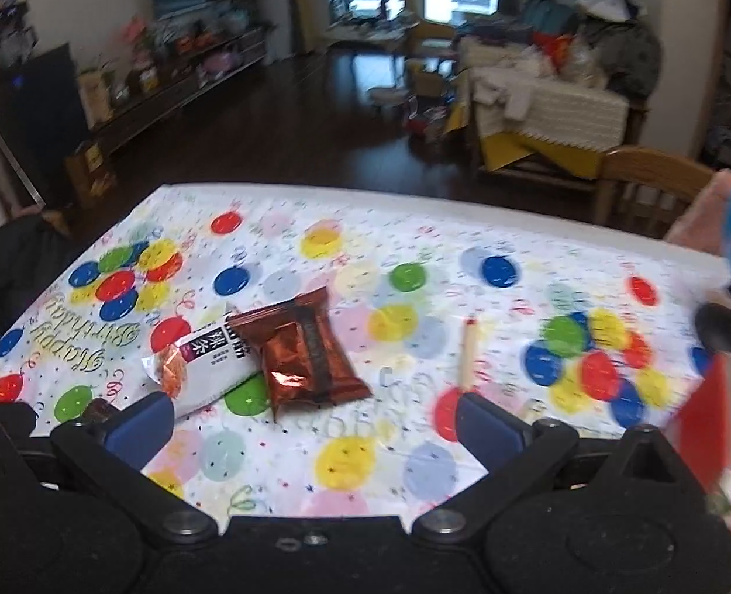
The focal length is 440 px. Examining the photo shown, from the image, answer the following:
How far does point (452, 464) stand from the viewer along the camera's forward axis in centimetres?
29.2

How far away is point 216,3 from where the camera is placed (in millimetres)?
3214

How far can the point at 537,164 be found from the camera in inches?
74.29

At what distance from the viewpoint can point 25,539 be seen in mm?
39

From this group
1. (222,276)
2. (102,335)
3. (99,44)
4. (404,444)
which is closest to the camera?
(404,444)

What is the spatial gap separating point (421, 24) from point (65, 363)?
14.511 ft

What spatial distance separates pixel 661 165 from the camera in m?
0.66

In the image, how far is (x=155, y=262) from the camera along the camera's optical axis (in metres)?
0.46

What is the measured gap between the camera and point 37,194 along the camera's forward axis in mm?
1778

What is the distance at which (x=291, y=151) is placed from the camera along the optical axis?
234.6 centimetres

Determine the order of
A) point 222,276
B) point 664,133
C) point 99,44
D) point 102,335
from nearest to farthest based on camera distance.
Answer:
point 102,335 → point 222,276 → point 664,133 → point 99,44

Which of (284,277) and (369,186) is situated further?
(369,186)

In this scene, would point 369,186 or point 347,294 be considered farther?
point 369,186

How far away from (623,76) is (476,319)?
5.917ft

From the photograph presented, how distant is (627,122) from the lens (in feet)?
5.24

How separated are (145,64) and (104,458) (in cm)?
330.9

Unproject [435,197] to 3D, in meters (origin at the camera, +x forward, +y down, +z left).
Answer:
(1.972, -0.458, -0.331)

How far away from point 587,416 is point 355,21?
3745 mm

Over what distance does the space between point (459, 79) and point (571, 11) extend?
115.3cm

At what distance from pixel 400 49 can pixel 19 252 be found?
3.39 metres

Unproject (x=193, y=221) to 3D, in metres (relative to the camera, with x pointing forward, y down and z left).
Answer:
(0.519, -0.097, 0.218)

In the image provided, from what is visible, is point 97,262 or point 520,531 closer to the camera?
point 520,531

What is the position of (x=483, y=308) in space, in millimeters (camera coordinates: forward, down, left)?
(406, 11, -113)
